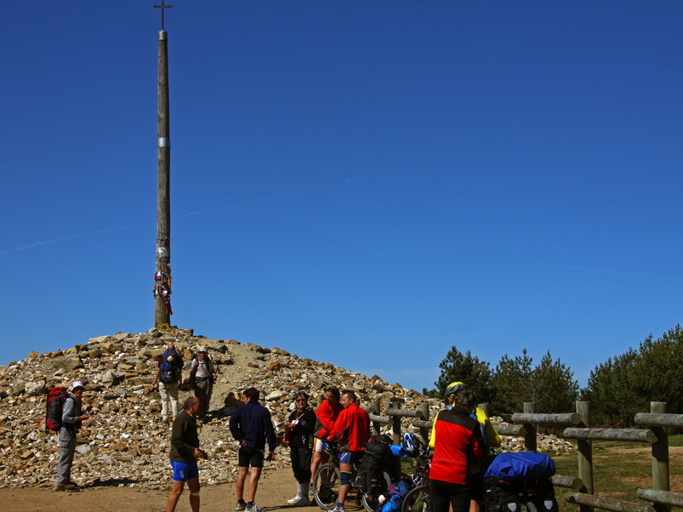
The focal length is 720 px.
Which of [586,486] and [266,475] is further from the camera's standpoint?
[266,475]

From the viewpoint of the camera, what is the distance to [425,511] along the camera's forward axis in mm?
9512

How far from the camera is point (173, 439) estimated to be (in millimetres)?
10178

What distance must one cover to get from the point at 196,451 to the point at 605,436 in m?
5.52

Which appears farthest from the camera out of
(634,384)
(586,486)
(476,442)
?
(634,384)

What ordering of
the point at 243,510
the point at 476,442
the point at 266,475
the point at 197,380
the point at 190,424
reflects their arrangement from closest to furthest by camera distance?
1. the point at 476,442
2. the point at 190,424
3. the point at 243,510
4. the point at 266,475
5. the point at 197,380

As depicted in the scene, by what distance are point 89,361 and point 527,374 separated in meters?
47.4

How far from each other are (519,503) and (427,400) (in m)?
21.7

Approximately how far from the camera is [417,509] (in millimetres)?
10058

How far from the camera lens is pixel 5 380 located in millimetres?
25522

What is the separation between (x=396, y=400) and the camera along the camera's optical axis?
66.5 ft

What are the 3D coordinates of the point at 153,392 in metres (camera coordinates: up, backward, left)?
(-4.44, -23.44, 6.10)

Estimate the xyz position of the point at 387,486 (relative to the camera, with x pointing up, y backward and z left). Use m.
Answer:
(-3.47, -10.80, -0.69)

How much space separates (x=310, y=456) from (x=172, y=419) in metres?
9.65

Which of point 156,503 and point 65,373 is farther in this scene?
point 65,373

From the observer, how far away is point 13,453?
18898 mm

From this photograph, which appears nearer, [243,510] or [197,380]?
[243,510]

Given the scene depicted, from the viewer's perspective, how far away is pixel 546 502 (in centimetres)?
754

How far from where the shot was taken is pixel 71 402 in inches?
595

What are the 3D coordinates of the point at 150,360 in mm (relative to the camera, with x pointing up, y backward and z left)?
(-3856, -26686, 7033)

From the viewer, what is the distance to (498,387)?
201ft

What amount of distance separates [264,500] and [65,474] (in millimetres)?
4722

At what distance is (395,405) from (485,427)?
13281 mm
